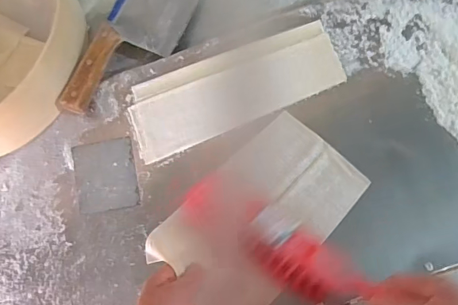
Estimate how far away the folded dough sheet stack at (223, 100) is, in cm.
49.6
